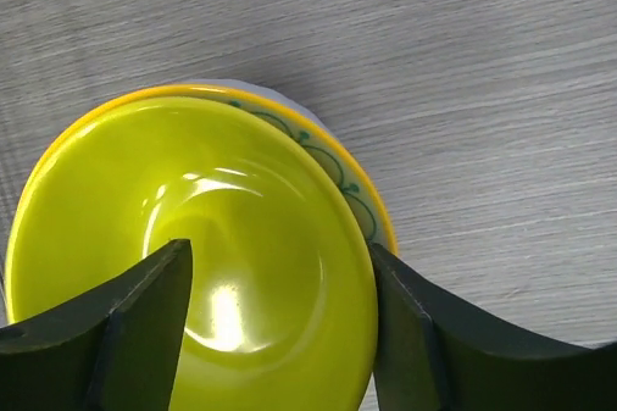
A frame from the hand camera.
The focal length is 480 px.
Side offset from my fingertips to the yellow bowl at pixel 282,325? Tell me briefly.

0.3 centimeters right or so.

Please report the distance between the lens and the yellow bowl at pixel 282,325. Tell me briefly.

The yellow bowl at pixel 282,325 sits about 15.7 centimeters away.

